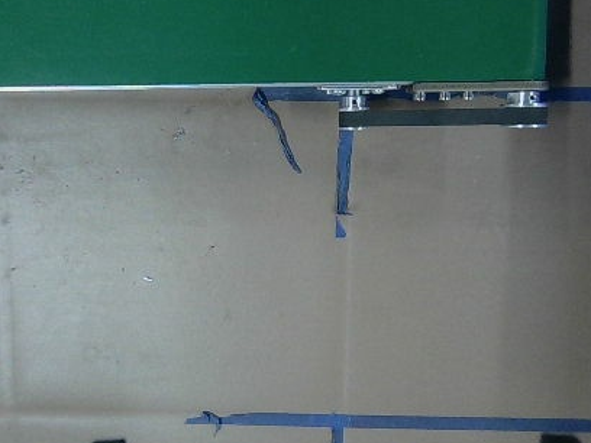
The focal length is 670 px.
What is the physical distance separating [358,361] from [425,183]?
0.455 ft

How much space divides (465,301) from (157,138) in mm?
250

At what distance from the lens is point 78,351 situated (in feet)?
1.635

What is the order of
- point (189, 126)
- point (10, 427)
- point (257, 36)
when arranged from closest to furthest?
point (257, 36) → point (189, 126) → point (10, 427)

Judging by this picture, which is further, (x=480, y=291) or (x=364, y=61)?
(x=480, y=291)

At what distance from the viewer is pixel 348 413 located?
1.649ft

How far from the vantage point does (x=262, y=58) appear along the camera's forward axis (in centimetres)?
39.5

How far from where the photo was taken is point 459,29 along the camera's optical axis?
39.3 cm

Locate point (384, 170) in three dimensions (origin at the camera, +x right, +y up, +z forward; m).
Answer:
(0.063, 0.036, 0.476)

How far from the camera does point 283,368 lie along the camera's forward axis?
0.498 metres

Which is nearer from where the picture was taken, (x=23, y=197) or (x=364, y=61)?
(x=364, y=61)

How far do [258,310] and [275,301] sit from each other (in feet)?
0.047

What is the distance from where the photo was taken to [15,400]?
1.655 feet

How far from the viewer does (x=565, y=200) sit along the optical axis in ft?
1.568

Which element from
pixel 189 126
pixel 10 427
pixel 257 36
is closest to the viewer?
pixel 257 36

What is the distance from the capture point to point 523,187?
477 mm

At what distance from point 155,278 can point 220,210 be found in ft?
0.229

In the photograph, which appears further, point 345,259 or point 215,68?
point 345,259

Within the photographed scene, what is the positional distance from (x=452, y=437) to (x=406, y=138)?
0.736 feet

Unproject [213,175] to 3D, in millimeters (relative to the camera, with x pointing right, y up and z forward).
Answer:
(-58, 33, 478)

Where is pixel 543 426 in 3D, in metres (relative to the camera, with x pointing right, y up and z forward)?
(0.183, -0.151, 0.502)

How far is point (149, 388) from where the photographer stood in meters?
0.502

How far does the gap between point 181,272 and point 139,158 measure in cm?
8.8
